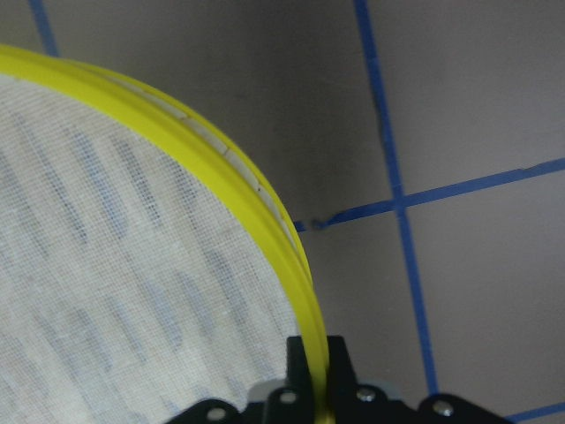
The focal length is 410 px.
How far away from the viewer does the point at (274, 127) sit? Tell me briefly.
Answer:
33 cm or so.
distance camera the point at (114, 265)
Answer in a sentence.
Answer:
It's 18 cm away.
What's the spatial distance between the point at (310, 193) and the point at (182, 242)? Answer in a sentence.
Answer:
My estimate is 18 cm.
Between the point at (182, 242) and the point at (464, 249), which is nearer the lens? Answer in a sentence.
Answer:
The point at (182, 242) is in front.
Tell me how far into the scene the point at (310, 193) sits, measured from the camera. Tell me briefly.
Answer:
34 cm.
From the camera's point of view, is the point at (201, 155) more than 20 cm away?
Answer:
No
How far does the camera sit from the point at (187, 37)? Tell me briefly.
Answer:
Approximately 31 cm.
